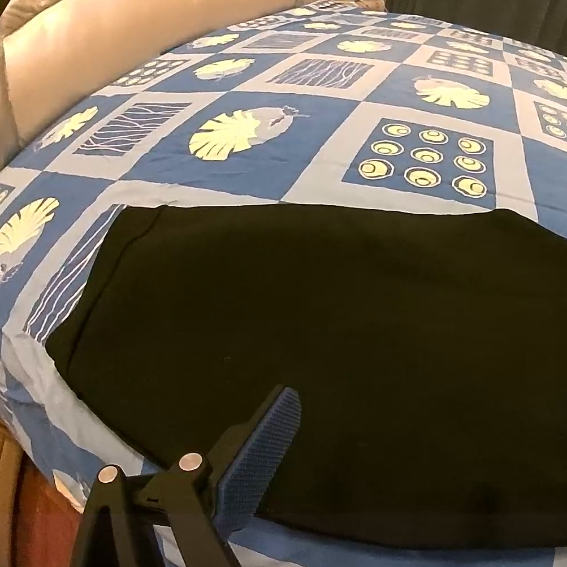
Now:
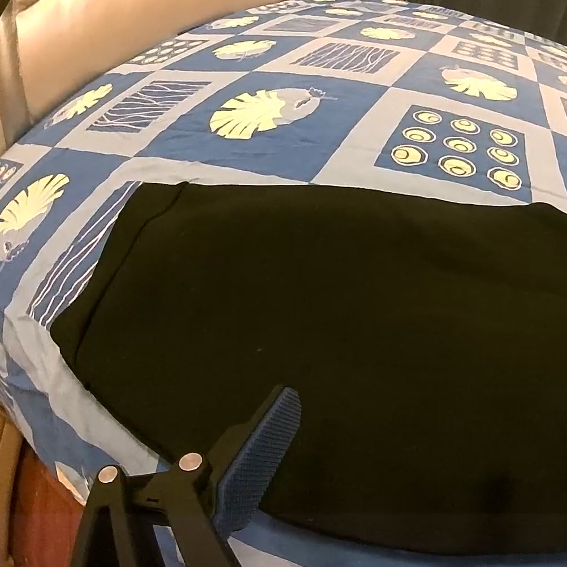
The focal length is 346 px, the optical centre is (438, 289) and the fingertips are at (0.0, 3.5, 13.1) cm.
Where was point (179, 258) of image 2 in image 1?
[158, 281]
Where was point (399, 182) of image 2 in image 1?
[364, 196]
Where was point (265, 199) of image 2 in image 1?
[237, 219]
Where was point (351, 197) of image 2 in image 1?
[316, 213]
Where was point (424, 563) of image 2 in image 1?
[413, 560]
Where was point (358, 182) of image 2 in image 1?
[323, 198]
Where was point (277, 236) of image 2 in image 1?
[245, 257]
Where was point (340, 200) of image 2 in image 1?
[304, 217]
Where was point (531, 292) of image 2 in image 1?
[487, 300]
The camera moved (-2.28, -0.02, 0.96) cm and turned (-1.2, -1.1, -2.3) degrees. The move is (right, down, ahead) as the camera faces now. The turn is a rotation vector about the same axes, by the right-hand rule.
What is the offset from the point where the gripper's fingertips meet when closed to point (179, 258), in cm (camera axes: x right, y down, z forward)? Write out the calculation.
In image 1: (158, 281)
Lens distortion: too large to triangulate
Estimated depth ≈ 15.0 cm
Right of the camera ≈ -14.2 cm
Down from the camera ≈ -1.7 cm
From the fingertips = (right, down, depth) - fingertips = (-14.2, -1.7, 15.0) - (0.0, 3.5, 13.1) = (-14.2, -5.2, 1.9) cm
Is that point where the fingertips would close? no
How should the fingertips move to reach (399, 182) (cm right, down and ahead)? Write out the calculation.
In image 1: (364, 196)
Lens distortion: too large to triangulate
Estimated depth ≈ 27.7 cm
Right of the camera ≈ -3.2 cm
Down from the camera ≈ -8.9 cm
From the fingertips = (right, down, depth) - fingertips = (-3.2, -8.9, 27.7) - (0.0, 3.5, 13.1) = (-3.2, -12.4, 14.6) cm
Is that point where the fingertips would close? no
